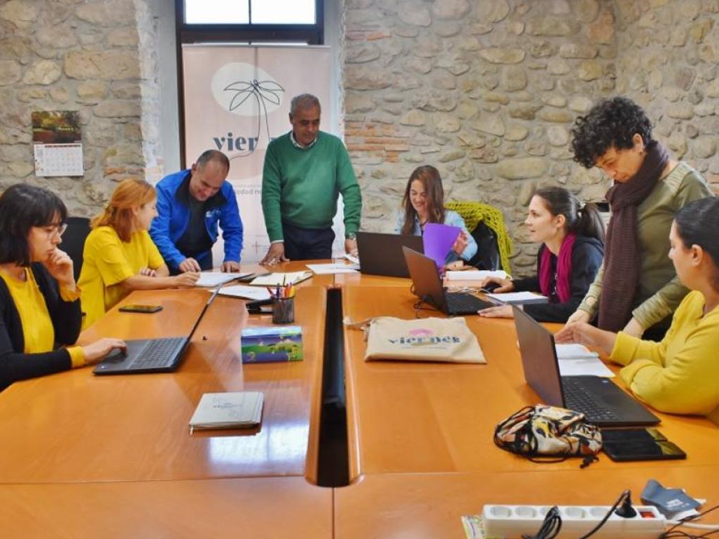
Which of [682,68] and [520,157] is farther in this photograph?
[520,157]

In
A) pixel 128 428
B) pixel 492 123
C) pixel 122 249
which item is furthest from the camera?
pixel 492 123

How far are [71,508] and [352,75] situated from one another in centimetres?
416

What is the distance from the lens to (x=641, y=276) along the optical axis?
2.37m

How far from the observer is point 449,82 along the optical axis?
5041 millimetres

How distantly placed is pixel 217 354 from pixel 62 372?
420 millimetres

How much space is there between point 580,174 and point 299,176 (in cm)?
218

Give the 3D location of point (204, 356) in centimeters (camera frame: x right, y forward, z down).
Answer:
(-45, 214, 26)

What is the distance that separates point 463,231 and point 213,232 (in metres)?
1.36

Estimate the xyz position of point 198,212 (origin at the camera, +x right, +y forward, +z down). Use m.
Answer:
(-0.84, 3.83, -0.30)

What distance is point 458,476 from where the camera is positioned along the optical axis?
134 centimetres

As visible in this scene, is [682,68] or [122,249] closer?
[122,249]

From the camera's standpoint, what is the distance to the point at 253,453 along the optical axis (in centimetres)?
146

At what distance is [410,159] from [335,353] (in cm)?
244

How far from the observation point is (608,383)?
1.83 metres

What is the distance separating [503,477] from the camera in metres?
1.34

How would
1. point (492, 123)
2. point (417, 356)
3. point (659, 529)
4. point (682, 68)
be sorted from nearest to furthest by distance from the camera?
1. point (659, 529)
2. point (417, 356)
3. point (682, 68)
4. point (492, 123)

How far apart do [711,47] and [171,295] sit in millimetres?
3078

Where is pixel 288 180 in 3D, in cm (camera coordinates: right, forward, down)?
(-41, 422, -51)

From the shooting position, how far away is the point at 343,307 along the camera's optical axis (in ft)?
9.23

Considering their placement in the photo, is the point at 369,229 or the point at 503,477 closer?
the point at 503,477

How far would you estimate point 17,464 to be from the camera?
4.66 ft

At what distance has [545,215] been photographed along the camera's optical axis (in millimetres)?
2884
